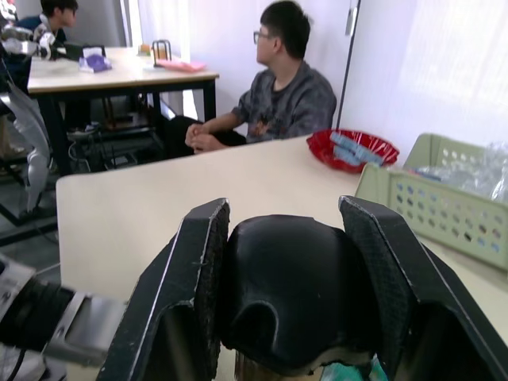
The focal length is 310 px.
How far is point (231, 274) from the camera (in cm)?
7.5
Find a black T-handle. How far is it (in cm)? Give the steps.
Pixel: (289, 286)
Opposite edges: (221, 298), (375, 298)
Size in pixels = 375 − 221 = 154 px
Real size ≈ 3.6 cm
Distance = focal length × real size / size in pixels = 310 × 3.6 / 154 = 7.2 cm
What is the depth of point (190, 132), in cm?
123.4
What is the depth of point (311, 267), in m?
0.07
